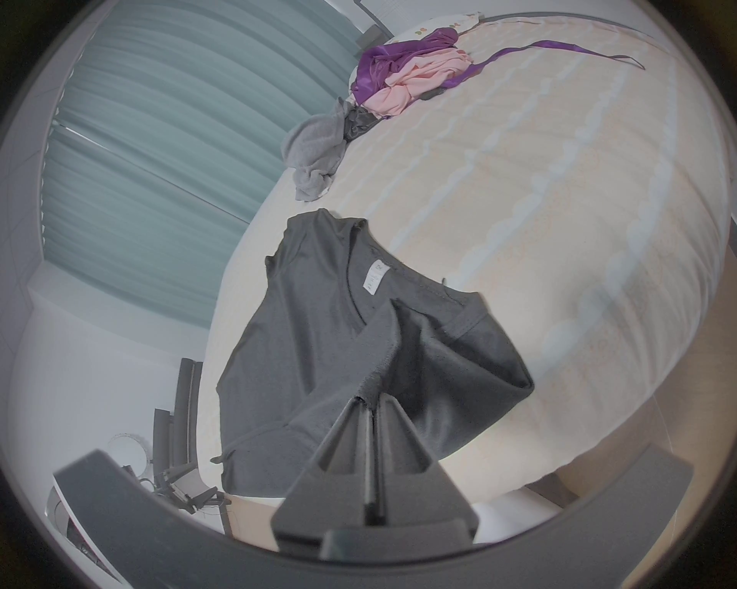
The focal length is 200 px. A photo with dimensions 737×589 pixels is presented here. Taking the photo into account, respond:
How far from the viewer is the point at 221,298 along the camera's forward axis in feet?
3.175

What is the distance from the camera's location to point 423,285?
0.501 feet

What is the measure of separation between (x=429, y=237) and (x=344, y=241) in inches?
4.39

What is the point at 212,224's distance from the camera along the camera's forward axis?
53.24 inches

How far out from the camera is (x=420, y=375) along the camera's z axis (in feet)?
0.389

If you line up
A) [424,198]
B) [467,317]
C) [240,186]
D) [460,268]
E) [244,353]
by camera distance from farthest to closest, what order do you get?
[240,186] > [244,353] > [424,198] > [460,268] > [467,317]

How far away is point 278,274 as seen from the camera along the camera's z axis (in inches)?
13.85

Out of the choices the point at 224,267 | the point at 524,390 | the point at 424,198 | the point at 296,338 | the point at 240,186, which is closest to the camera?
the point at 524,390

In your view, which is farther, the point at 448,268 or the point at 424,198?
the point at 424,198

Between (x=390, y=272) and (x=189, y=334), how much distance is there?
9.383ft

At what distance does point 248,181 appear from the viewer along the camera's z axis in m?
1.242

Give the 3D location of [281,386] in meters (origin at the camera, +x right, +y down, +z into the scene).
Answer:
(-0.116, 0.123, 0.239)

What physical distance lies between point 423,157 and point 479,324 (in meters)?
0.210

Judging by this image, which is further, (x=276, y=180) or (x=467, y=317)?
(x=276, y=180)

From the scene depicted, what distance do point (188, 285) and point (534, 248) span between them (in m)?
2.501

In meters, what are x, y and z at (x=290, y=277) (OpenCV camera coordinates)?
(-0.128, -0.029, 0.316)

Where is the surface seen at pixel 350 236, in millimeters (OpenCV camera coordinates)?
(-20, -70, 233)

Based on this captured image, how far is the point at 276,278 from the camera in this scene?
0.350m

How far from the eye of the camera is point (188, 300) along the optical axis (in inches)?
68.82

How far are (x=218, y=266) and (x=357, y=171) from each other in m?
1.934

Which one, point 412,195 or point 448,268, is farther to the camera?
point 412,195

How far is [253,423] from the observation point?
26.4 centimetres

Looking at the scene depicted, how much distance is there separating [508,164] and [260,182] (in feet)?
5.452
